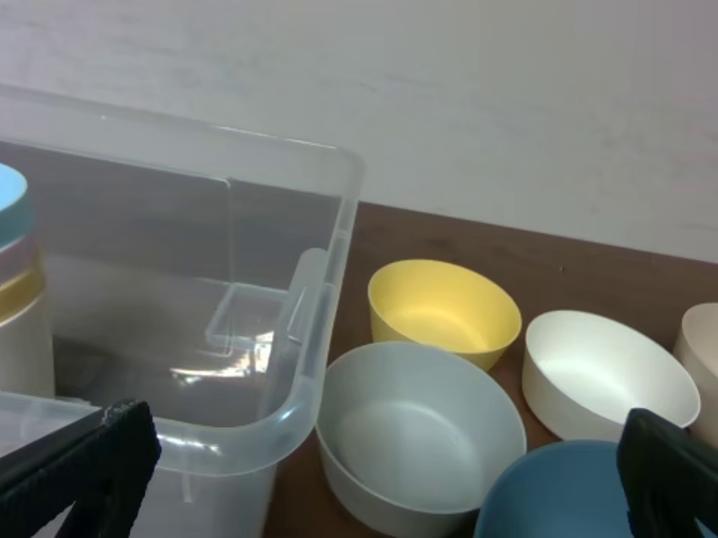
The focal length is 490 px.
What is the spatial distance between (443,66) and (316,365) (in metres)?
0.444

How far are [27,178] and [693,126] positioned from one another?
0.655 meters

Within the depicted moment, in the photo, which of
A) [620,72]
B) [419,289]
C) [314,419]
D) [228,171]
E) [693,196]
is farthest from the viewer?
[693,196]

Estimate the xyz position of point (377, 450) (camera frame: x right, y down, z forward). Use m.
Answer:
(0.012, 0.109, 0.291)

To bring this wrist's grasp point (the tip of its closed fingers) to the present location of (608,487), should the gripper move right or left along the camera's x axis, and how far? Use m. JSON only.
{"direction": "right", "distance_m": 0.123}

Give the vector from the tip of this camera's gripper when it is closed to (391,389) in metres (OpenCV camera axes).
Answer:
(0.017, 0.044, 0.223)

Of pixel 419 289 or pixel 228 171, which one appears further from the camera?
pixel 419 289

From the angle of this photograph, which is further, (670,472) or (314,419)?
(314,419)

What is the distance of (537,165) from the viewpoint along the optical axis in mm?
562

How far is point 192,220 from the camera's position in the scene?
0.372 metres

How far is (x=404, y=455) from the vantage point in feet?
0.955

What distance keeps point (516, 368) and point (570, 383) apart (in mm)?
44

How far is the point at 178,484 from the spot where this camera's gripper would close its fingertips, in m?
0.099

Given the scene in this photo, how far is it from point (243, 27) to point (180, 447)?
1.563ft

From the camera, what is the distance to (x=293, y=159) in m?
0.347

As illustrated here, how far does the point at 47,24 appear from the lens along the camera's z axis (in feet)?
1.693

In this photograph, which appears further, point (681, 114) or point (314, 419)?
point (681, 114)

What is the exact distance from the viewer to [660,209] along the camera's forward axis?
0.580m

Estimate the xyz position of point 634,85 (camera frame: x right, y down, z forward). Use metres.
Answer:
(0.303, -0.201, 0.514)

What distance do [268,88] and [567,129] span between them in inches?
13.32

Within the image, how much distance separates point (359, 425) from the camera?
0.303 m

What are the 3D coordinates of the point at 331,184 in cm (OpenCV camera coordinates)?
(-2.0, -6.1, 35.2)

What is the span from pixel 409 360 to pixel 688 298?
1.280 feet

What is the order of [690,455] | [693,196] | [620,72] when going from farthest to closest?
[693,196] → [620,72] → [690,455]

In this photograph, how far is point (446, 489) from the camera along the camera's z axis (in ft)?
0.900

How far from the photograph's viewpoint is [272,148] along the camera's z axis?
344mm

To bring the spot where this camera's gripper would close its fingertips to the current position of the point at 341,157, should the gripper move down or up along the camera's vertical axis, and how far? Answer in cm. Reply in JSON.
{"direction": "up", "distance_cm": 11.4}
